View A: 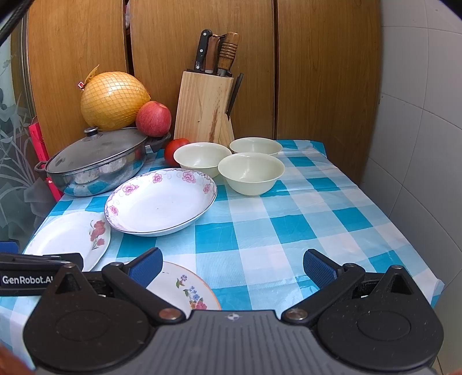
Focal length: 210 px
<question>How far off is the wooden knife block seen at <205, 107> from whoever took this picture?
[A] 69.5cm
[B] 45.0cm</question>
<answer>[B] 45.0cm</answer>
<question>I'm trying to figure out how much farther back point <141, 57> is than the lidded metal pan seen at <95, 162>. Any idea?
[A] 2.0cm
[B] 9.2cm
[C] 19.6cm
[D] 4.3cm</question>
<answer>[B] 9.2cm</answer>
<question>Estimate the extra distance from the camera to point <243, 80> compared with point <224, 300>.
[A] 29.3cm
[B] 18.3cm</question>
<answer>[A] 29.3cm</answer>
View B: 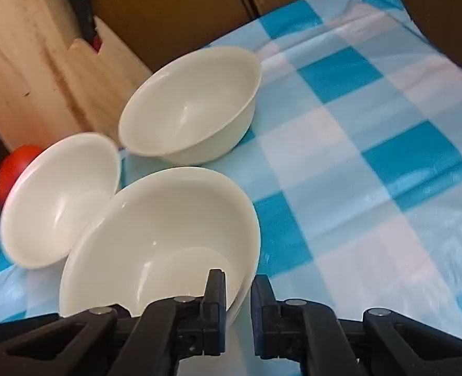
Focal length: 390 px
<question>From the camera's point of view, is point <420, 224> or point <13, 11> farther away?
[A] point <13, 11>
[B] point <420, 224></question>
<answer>[A] point <13, 11></answer>
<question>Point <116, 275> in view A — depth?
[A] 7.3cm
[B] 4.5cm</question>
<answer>[A] 7.3cm</answer>
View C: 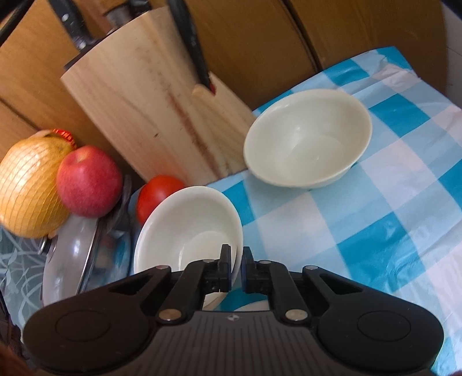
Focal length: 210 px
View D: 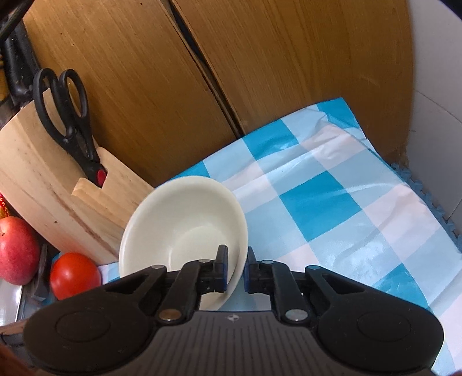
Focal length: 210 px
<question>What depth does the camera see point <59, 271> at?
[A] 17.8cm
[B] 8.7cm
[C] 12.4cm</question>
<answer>[A] 17.8cm</answer>
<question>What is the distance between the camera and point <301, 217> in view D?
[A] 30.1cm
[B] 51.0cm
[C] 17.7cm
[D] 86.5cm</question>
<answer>[C] 17.7cm</answer>
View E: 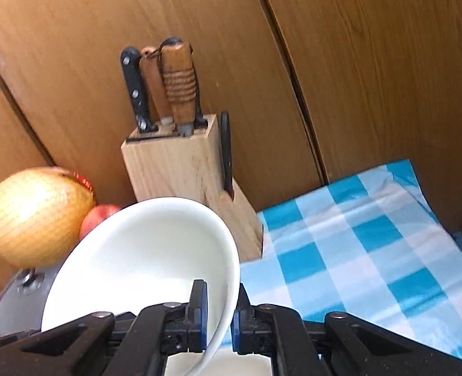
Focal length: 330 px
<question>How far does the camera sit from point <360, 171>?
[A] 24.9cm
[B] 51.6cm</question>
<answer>[B] 51.6cm</answer>
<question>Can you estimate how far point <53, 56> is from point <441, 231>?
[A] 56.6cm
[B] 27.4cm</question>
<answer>[A] 56.6cm</answer>
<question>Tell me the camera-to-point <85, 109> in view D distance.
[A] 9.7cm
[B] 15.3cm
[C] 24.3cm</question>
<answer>[B] 15.3cm</answer>
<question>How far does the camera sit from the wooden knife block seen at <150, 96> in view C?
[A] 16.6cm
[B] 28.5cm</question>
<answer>[A] 16.6cm</answer>
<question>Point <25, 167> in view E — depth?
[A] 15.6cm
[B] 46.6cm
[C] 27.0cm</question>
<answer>[B] 46.6cm</answer>
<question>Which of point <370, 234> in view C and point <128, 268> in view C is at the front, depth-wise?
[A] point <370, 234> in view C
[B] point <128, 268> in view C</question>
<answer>[A] point <370, 234> in view C</answer>
